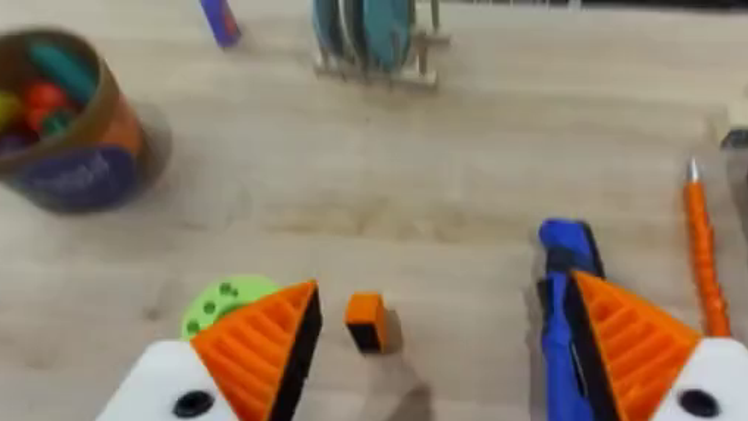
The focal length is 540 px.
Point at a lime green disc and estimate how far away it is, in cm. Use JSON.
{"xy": [240, 289], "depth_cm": 43.1}
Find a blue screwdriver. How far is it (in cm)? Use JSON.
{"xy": [566, 237], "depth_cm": 43.4}
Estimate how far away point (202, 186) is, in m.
0.498
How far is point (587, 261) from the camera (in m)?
0.424
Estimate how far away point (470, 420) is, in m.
0.407
